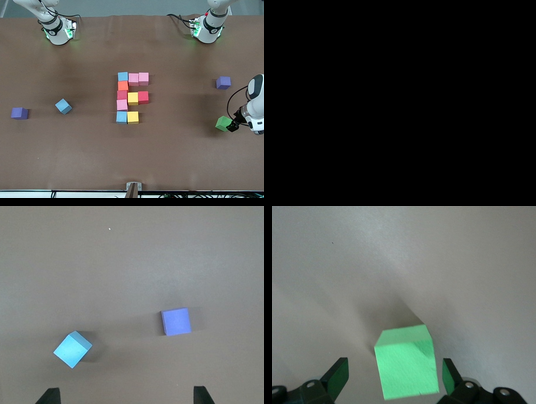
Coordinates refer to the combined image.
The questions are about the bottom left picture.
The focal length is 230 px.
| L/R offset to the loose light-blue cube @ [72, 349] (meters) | left: 0.154 |
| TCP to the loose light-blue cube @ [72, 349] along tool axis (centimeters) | 37.4 |
